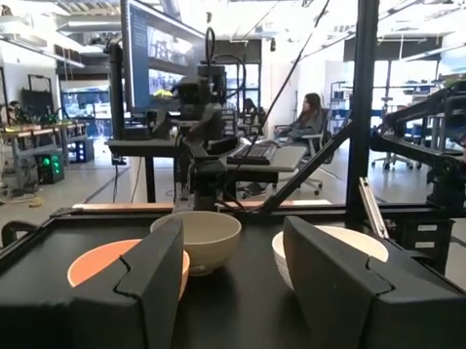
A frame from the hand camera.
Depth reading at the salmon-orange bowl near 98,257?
Its depth is about 0.447 m.
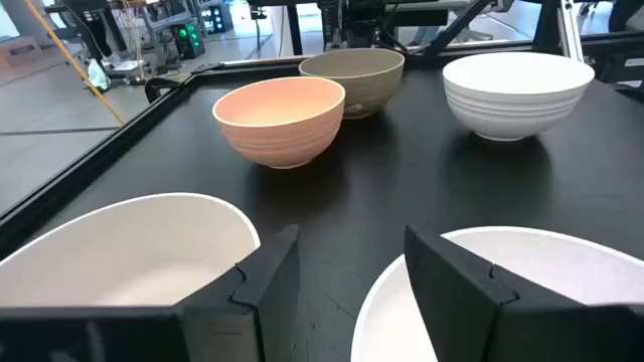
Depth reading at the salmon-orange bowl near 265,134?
Its depth is about 0.316 m.
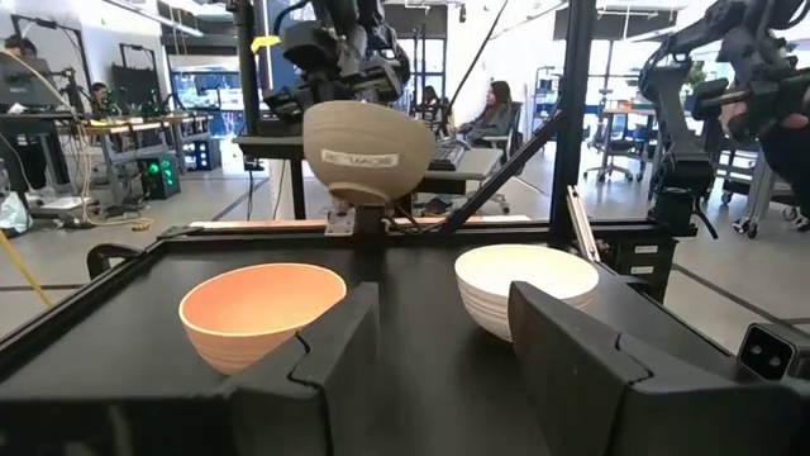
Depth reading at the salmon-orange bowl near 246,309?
Its depth is about 0.439 m.
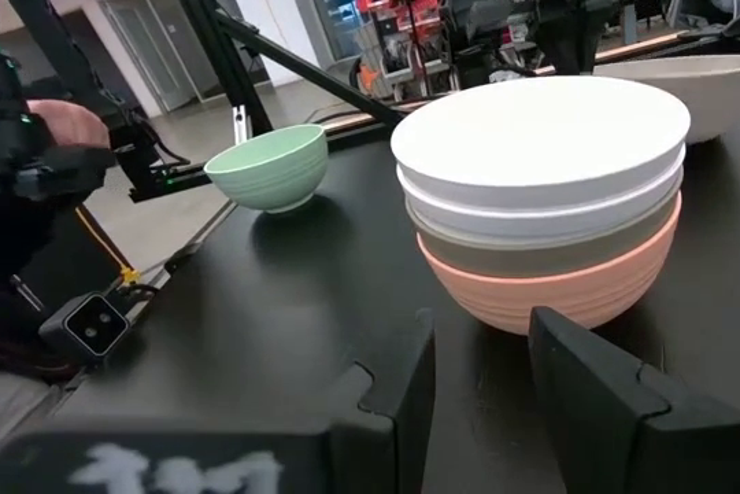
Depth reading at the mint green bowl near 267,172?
Its depth is about 0.488 m.
